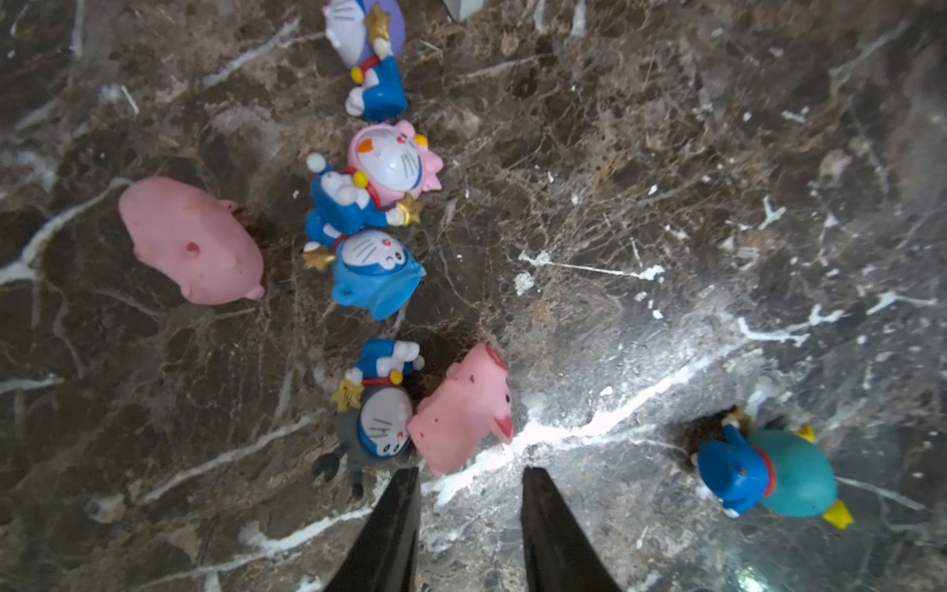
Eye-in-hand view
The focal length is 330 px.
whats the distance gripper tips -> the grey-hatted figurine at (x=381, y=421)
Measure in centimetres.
3.9 centimetres.
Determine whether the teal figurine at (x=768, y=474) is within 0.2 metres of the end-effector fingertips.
Yep.
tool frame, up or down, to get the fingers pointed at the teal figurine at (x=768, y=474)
Down.
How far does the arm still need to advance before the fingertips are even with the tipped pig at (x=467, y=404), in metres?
0.024 metres.
